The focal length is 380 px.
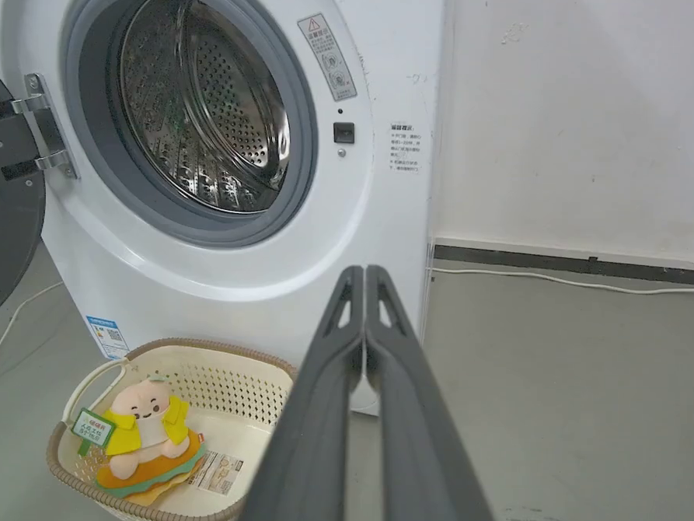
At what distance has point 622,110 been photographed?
0.74m

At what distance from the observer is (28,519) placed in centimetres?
53.7

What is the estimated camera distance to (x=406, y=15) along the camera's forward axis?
1.032 feet

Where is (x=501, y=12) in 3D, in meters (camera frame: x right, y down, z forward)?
(0.297, -0.476, 0.709)

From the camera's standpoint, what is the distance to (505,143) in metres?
0.83

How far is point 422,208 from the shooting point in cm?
40.3

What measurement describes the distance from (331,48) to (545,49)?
580mm

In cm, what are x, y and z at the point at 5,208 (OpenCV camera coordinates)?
(-43.4, -6.7, 47.6)

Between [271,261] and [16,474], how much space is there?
553 millimetres

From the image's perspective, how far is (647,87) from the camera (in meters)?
0.71

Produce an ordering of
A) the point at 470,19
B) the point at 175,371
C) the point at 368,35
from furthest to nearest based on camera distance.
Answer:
the point at 470,19, the point at 175,371, the point at 368,35

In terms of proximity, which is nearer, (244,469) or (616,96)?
(244,469)

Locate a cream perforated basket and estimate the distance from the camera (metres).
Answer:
(248, 375), 0.604 metres

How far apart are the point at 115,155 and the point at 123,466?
0.42 m

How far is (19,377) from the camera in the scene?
30.35 inches

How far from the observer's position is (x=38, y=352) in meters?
0.83

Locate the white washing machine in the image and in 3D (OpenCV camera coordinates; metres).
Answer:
[248,282], at (-0.143, 0.032, 0.552)

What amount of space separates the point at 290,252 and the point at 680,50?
813 millimetres

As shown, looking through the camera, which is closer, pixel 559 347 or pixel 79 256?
pixel 79 256
